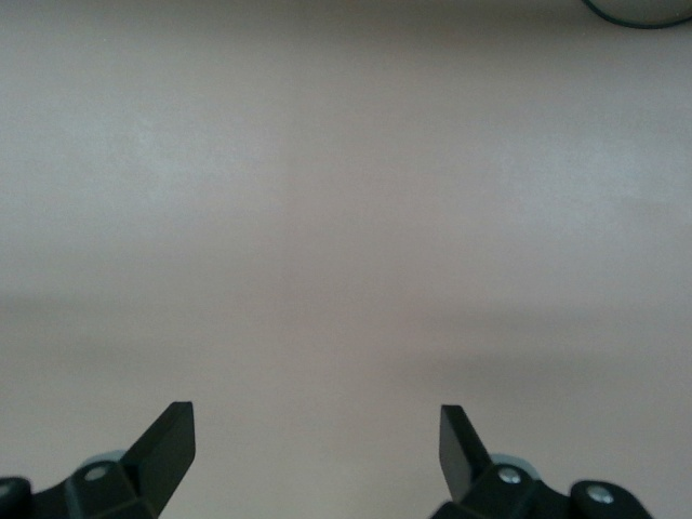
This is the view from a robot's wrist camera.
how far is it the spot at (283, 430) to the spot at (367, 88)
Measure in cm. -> 49.3 centimetres
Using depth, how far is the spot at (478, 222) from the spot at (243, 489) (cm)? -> 51.6 centimetres
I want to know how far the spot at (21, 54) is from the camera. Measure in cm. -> 53.9 centimetres
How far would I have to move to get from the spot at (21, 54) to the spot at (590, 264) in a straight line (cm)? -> 81.5 centimetres
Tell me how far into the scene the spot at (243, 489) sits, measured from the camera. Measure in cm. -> 61.4 centimetres
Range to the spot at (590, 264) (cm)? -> 58.6 centimetres
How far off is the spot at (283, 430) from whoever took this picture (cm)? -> 60.5 centimetres
